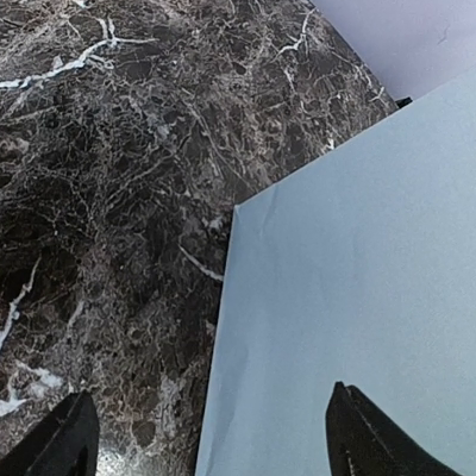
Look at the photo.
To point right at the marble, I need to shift 4.0 inches left and 0.7 inches up.
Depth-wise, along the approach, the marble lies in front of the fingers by 7.1 inches.
